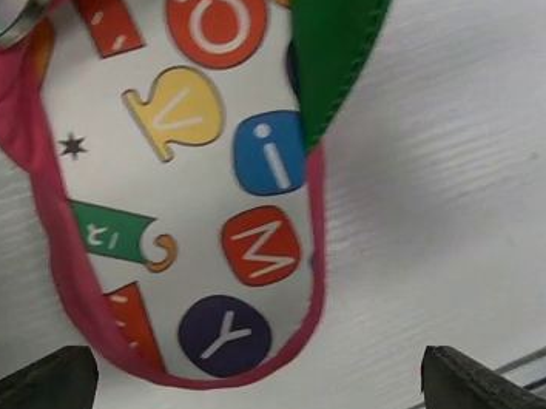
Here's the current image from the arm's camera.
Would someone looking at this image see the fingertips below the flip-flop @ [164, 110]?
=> Yes
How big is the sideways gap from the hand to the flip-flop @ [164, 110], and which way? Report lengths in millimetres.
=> Left by 24 mm
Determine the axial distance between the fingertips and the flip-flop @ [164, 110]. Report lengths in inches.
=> 2.0 in
